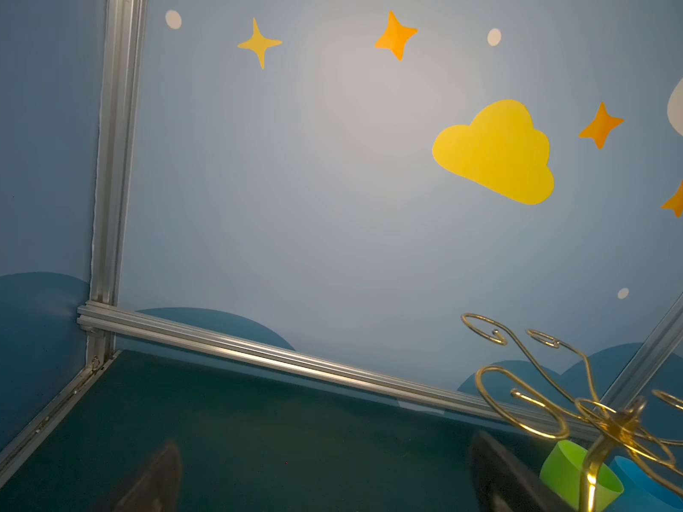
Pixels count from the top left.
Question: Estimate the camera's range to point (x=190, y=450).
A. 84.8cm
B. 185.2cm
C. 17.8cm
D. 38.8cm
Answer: D.

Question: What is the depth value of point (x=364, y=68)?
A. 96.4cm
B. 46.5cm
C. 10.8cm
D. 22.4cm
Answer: B.

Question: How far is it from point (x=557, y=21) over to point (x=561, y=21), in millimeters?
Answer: 7mm

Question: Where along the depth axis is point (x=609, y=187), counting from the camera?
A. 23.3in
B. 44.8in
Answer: A.

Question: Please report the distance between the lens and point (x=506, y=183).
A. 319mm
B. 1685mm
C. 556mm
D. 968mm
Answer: C.

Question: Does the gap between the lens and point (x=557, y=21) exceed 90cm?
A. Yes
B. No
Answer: B.

